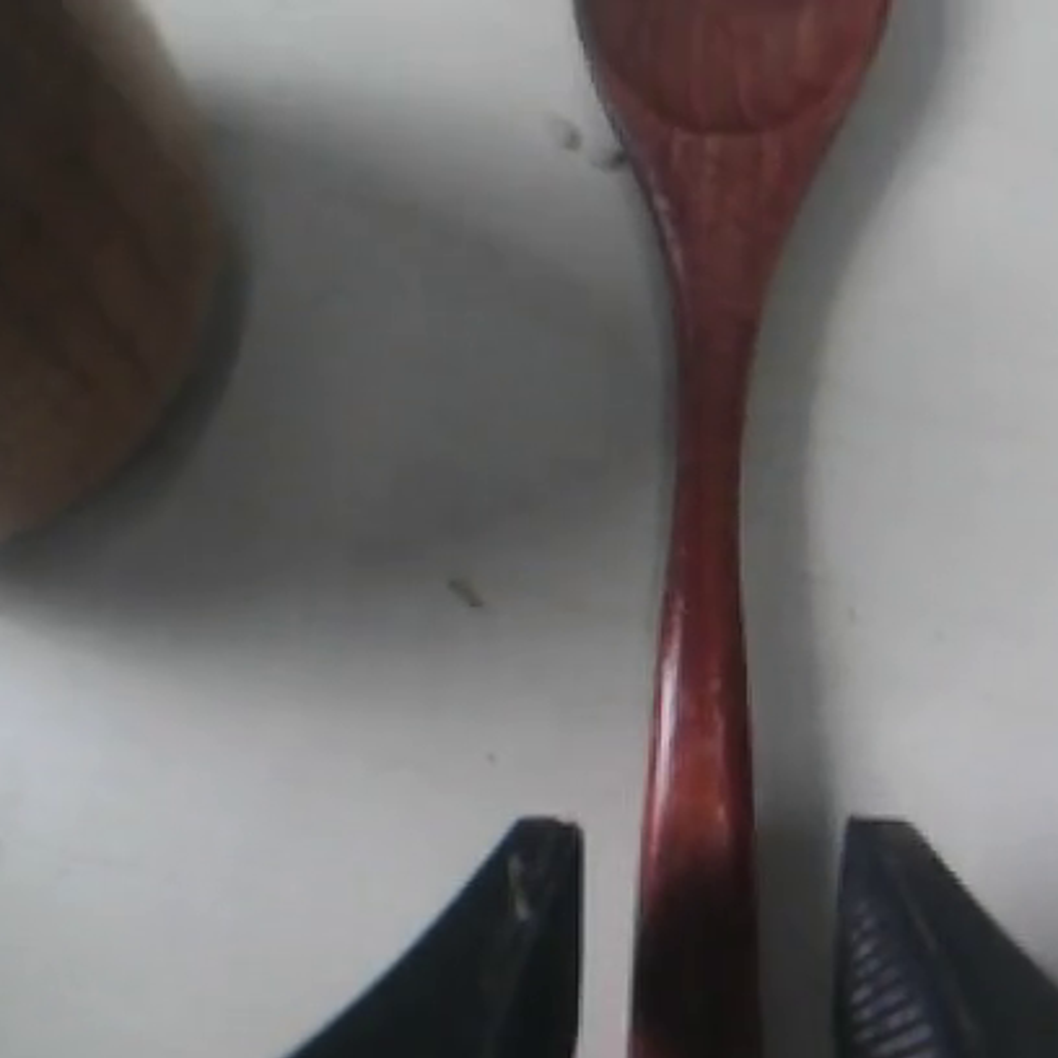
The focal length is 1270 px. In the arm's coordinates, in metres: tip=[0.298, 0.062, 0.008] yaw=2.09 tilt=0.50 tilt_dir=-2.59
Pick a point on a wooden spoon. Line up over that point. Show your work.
Wooden spoon: at (729, 92)
Where the gripper would land: (717, 890)
Gap right in the image: about 0.000 m
Gap up in the image: about 0.093 m
Image right, in the arm's axes = (cos(yaw), sin(yaw)) = (cos(2.09), sin(2.09)) = (-0.496, 0.868)
Image up, in the arm's axes = (-sin(yaw), cos(yaw)) = (-0.868, -0.496)
Move = gap right * image right + gap up * image up = 0.000 * (-0.496, 0.868) + 0.093 * (-0.868, -0.496) = (-0.081, -0.046) m
Goal = tip + move = (0.298, 0.062) + (-0.081, -0.046) = (0.217, 0.016) m
Length of the move = sqrt((-0.081)^2 + (-0.046)^2) = 0.093 m
Lined up to begin with (within 0.02 m)? 0.093 >= 0.02, so no
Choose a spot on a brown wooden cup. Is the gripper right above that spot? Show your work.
Brown wooden cup: at (60, 247)
Where the gripper would land: (717, 890)
Gap right in the image: about -0.057 m
Gap up in the image: about 0.057 m
Image right, in the arm's axes = (cos(yaw), sin(yaw)) = (cos(2.09), sin(2.09)) = (-0.496, 0.868)
Image up, in the arm's axes = (-sin(yaw), cos(yaw)) = (-0.868, -0.496)
Move = gap right * image right + gap up * image up = -0.057 * (-0.496, 0.868) + 0.057 * (-0.868, -0.496) = (-0.021, -0.078) m
Goal = tip + move = (0.298, 0.062) + (-0.021, -0.078) = (0.277, -0.016) m
Length of the move = sqrt((-0.021)^2 + (-0.078)^2) = 0.081 m
Lined up (within 0.02 m)? 0.081 >= 0.02, so no
